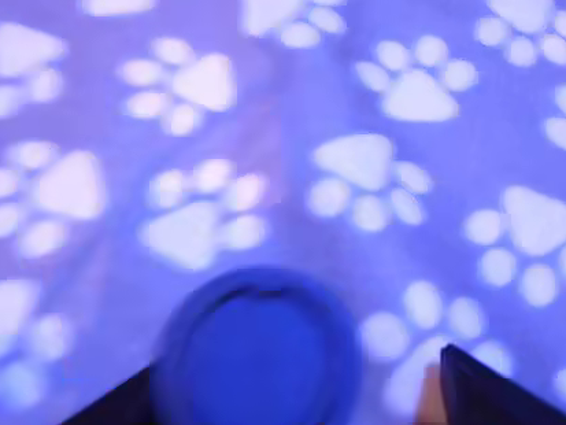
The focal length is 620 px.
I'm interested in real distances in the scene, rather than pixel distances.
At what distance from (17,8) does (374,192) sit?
0.392ft

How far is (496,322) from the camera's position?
14.8 centimetres

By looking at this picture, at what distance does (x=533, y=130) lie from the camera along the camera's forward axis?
174 mm

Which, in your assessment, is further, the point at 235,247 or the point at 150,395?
the point at 235,247

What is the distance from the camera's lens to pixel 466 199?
0.537ft

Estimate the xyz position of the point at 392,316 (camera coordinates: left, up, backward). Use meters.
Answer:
(-0.026, -0.025, -0.146)

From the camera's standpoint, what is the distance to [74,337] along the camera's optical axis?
0.474ft

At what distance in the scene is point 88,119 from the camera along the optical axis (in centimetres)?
17.1

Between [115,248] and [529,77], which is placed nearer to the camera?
[115,248]

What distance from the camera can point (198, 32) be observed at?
0.18m

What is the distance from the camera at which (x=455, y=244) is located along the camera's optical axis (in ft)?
0.51

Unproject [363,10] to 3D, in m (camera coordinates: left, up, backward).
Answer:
(-0.025, 0.062, -0.191)

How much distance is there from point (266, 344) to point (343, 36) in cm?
11.2

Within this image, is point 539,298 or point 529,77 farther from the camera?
point 529,77

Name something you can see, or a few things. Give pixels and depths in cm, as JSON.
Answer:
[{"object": "upright capsule", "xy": [254, 370], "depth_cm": 10.4}, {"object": "paw-print cloth", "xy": [417, 88], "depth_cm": 17.9}]

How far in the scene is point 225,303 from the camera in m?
0.11

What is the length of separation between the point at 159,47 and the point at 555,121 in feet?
0.38
